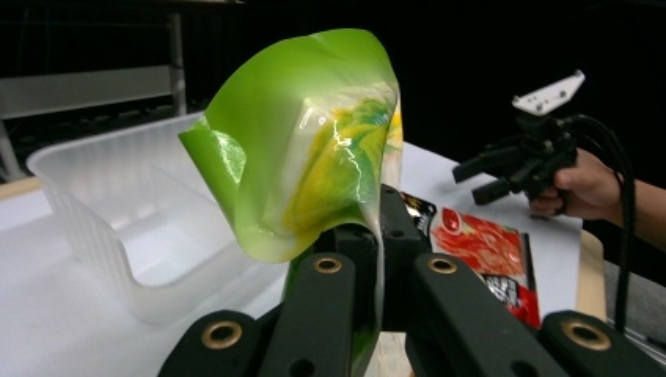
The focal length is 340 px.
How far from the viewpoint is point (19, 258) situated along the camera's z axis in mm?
279

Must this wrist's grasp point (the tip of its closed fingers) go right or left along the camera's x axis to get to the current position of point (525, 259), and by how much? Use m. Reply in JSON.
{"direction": "right", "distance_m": 0.186}

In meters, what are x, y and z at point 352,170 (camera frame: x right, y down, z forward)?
(0.005, -0.005, 0.092)

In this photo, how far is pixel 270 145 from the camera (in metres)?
0.095

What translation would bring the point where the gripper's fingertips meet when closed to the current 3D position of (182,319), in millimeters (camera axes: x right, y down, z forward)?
(-125, 93, 147)

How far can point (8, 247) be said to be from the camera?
285 millimetres

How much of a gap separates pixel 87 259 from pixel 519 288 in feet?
1.187

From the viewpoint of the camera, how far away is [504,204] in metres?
0.496

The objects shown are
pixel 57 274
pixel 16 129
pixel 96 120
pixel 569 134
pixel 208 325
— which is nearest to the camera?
pixel 208 325

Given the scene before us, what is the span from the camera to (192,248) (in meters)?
0.318

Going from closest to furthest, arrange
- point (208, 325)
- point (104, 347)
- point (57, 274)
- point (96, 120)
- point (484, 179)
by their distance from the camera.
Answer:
point (208, 325) < point (104, 347) < point (57, 274) < point (484, 179) < point (96, 120)

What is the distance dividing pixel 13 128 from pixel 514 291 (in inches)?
80.08

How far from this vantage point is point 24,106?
4.282 ft

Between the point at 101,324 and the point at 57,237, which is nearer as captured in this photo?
the point at 101,324

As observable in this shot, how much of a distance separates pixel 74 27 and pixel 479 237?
1.806 meters

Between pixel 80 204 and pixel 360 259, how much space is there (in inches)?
8.64

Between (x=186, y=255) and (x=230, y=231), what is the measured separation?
56 millimetres

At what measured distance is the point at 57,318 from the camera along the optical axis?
9.59 inches

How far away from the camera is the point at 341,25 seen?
150.4 centimetres

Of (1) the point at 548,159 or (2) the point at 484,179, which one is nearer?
(1) the point at 548,159

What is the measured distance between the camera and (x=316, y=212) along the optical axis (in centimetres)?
9.3

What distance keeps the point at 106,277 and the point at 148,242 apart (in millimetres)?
65

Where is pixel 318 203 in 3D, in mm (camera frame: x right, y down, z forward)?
(-4, 4, 93)

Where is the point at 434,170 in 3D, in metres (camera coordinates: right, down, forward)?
(0.163, -0.030, 0.549)

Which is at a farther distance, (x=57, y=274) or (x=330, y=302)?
(x=57, y=274)

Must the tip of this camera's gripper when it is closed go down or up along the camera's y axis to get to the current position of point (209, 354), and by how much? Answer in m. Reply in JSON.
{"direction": "down", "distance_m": 0.018}

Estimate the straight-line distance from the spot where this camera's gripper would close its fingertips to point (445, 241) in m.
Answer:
0.277
